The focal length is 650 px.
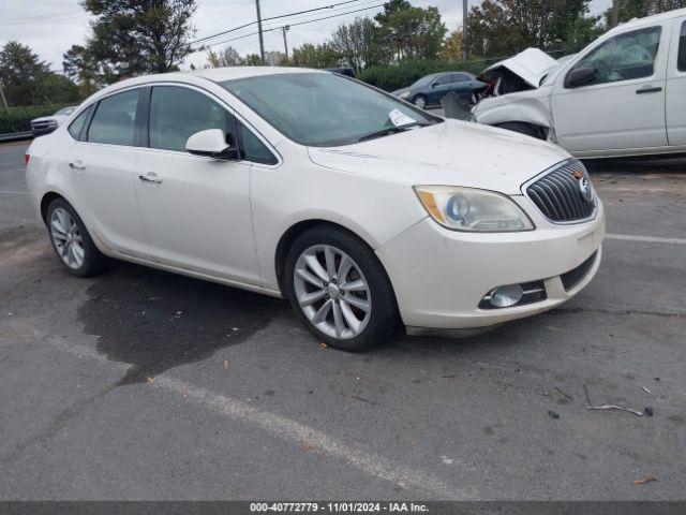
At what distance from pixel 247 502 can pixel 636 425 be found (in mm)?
1694

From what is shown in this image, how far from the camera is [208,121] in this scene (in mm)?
4270

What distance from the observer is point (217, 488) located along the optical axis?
8.67 feet

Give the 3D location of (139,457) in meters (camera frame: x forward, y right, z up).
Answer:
(2.90, -0.91, -0.90)

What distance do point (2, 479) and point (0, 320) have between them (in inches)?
91.3

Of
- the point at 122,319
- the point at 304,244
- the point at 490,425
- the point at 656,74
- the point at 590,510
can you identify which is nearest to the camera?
the point at 590,510

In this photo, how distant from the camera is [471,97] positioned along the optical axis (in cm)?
2153

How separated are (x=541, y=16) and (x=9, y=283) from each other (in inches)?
1158

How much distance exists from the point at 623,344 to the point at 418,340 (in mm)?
1122

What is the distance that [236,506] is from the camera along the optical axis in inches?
99.7

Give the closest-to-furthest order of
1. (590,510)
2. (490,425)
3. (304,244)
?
1. (590,510)
2. (490,425)
3. (304,244)

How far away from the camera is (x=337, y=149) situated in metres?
3.72

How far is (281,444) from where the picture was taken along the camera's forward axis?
292cm

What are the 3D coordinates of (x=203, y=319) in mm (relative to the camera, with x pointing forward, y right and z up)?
(4449, -964, -425)

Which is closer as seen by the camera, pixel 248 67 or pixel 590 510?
pixel 590 510

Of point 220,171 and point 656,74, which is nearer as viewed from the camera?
point 220,171

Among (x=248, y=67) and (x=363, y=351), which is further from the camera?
(x=248, y=67)

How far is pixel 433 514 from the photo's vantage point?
2.41 meters

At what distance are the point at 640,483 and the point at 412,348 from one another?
1494 millimetres

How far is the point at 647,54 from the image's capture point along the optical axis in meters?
7.17

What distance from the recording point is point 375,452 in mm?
2805

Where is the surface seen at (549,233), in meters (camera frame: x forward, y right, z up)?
(3.32, 1.06, 0.12)

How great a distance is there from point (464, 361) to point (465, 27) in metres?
33.4
